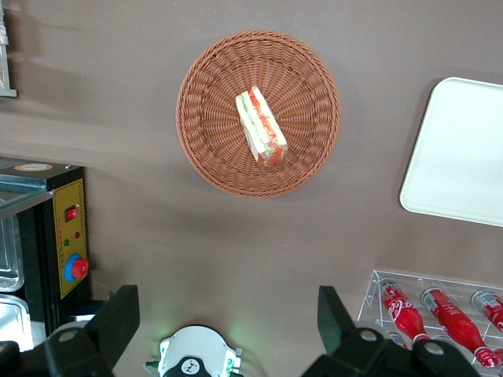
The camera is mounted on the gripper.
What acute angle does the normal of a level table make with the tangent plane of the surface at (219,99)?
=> 87°
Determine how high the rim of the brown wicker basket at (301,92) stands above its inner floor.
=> 45 millimeters
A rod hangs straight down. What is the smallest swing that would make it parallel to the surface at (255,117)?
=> 42°
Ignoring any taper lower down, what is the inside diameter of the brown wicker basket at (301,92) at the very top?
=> 276 millimeters
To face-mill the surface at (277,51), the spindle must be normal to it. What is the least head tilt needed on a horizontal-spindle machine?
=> 35°
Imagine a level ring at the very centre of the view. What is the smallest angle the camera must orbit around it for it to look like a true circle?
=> 16°
